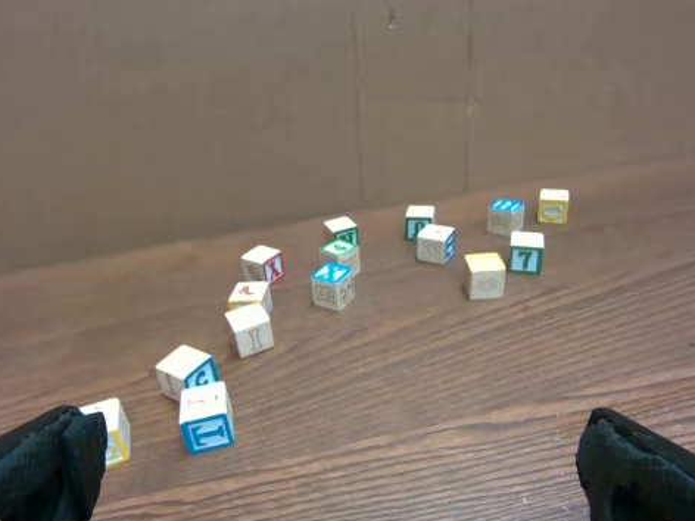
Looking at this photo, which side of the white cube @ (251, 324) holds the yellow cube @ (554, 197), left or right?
Right.
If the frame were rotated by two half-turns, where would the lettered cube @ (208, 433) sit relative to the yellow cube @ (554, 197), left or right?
Left.
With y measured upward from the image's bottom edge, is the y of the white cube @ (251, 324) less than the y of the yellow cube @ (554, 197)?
Yes.
